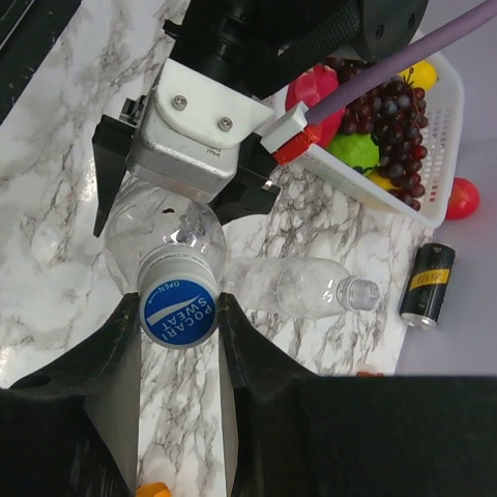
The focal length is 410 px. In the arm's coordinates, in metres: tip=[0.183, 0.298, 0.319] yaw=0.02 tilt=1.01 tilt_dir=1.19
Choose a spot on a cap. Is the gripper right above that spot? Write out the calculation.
Cap: pixel (177, 284)
Going straight down, the gripper lands at: (182, 304)
Offset right in the image ≈ -0.008 m
Offset up in the image ≈ 0.008 m
Image right, in the arm's axes = (cos(yaw), sin(yaw)) = (cos(0.02), sin(0.02)) = (1.000, 0.020)
Image up, in the arm's axes = (-sin(yaw), cos(yaw)) = (-0.020, 1.000)
Move = offset right × image right + offset up × image up = -0.008 × (1.000, 0.020) + 0.008 × (-0.020, 1.000) = (-0.008, 0.008) m
New position = tip + move = (0.183, 0.298) + (-0.008, 0.008) = (0.175, 0.306) m
Length of the move = √((-0.008)² + 0.008²) = 0.011 m
Lined up (within 0.02 m)? 0.011 < 0.02, so yes
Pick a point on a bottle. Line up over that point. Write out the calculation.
Bottle: pixel (296, 287)
Going straight down, the gripper lands at: (182, 304)
Offset right in the image ≈ 0.216 m
Offset up in the image ≈ -0.011 m (as if seen from straight overhead; perspective puts the point's pixel above the landing spot)
Image right, in the arm's axes = (cos(yaw), sin(yaw)) = (cos(0.02), sin(0.02)) = (1.000, 0.020)
Image up, in the arm's axes = (-sin(yaw), cos(yaw)) = (-0.020, 1.000)
Move = offset right × image right + offset up × image up = 0.216 × (1.000, 0.020) + (-0.011) × (-0.020, 1.000) = (0.216, -0.007) m
New position = tip + move = (0.183, 0.298) + (0.216, -0.007) = (0.399, 0.291) m
Length of the move = √(0.216² + (-0.007)²) = 0.216 m
Lined up to begin with (within 0.02 m)? 0.216 ≥ 0.02, so no
